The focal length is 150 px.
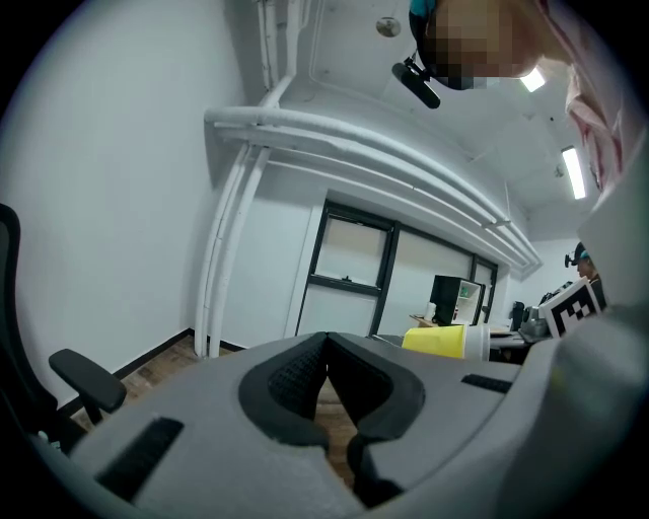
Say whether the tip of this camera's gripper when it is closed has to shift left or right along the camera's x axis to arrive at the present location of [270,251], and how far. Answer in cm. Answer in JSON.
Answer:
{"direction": "left", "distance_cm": 49.5}

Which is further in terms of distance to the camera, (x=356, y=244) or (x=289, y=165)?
(x=356, y=244)

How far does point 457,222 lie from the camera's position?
157.7 cm

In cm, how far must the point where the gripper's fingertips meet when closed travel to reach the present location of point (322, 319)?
171.9

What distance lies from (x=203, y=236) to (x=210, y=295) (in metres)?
0.63

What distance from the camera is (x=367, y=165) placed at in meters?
1.18

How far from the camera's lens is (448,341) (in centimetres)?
13.4

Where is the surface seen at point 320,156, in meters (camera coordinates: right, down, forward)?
(-0.029, -0.950, 1.284)

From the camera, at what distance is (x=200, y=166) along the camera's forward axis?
38.99 inches

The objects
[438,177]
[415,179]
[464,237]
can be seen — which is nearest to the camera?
[438,177]

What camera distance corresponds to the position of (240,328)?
129.3 centimetres

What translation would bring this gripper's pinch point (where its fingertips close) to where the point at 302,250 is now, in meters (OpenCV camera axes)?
(-0.201, -0.115, 1.264)

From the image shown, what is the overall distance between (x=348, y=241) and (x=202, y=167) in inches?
65.26

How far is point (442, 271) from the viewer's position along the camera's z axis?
1.90 m

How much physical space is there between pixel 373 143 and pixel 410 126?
1.26m

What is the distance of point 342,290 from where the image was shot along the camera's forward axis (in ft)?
5.64

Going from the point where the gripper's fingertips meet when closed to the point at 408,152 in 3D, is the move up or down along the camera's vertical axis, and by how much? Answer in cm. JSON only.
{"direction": "up", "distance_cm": 84.7}

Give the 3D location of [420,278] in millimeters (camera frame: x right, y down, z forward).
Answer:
(1286, 276, 1843)

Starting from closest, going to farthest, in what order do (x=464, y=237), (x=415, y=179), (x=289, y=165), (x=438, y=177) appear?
(x=438, y=177) < (x=415, y=179) < (x=289, y=165) < (x=464, y=237)

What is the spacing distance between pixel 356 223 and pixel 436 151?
1.51m

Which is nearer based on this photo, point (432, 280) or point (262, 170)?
point (262, 170)

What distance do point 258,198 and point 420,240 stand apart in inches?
79.52

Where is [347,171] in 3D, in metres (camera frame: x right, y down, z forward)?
(0.236, -0.876, 1.430)

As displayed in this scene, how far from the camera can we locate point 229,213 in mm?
1123

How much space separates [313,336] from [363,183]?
164.0cm

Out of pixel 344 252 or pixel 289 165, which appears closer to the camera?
pixel 289 165

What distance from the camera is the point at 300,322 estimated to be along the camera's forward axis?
1.67 meters
